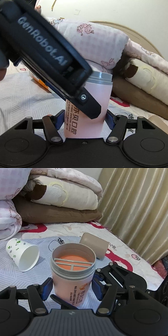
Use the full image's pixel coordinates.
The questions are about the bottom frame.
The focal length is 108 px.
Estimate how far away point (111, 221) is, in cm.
116.1
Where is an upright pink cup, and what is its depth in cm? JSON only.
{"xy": [72, 279], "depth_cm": 12.0}
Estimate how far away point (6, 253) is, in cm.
27.8
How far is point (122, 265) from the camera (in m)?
0.507
